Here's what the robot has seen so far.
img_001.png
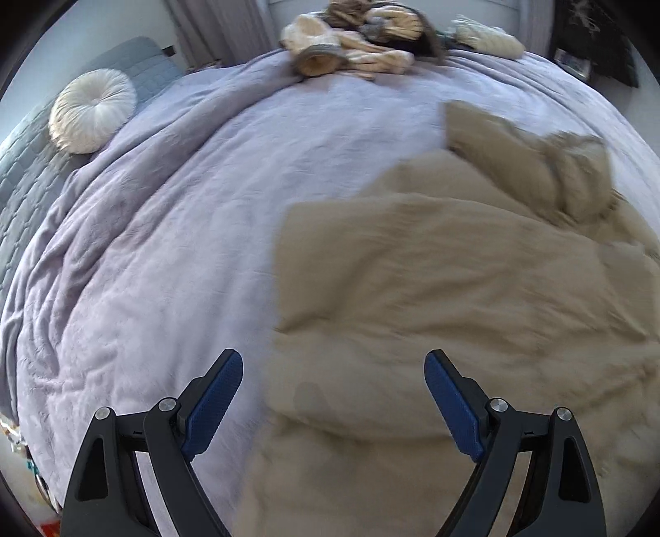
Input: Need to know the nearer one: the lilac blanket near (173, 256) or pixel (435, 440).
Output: Pixel (435, 440)
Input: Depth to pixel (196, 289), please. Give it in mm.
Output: 235 mm
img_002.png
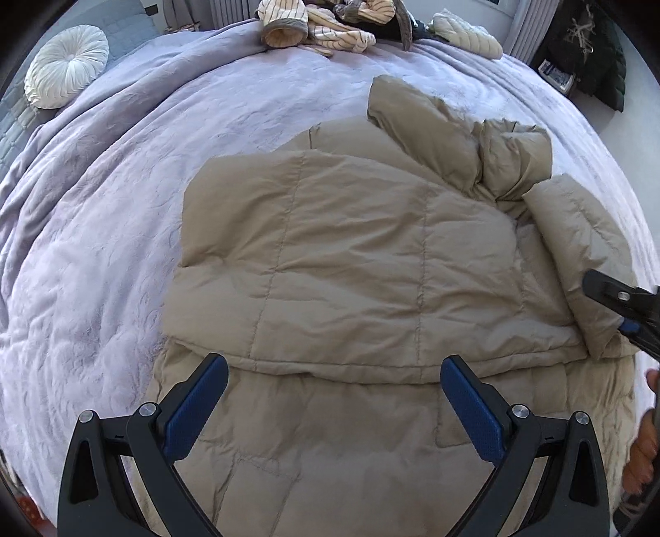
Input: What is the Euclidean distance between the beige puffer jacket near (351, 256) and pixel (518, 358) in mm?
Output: 153 mm
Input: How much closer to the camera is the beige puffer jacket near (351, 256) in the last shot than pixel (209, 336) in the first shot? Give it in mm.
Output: 29 mm
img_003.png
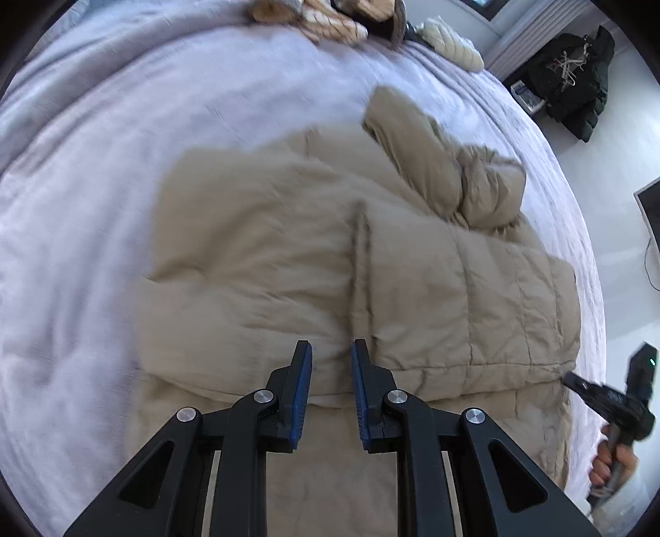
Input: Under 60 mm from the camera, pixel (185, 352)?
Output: No
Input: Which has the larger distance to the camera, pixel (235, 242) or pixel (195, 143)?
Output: Pixel (195, 143)
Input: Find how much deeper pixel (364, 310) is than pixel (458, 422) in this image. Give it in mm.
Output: 96 mm
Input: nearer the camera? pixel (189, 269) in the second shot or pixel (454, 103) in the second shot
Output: Pixel (189, 269) in the second shot
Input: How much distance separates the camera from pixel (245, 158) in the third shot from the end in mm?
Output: 332 mm
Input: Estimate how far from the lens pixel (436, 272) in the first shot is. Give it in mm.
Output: 150 mm
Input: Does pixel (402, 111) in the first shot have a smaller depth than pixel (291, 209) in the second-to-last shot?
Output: No
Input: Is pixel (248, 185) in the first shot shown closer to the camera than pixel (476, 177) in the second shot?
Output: No
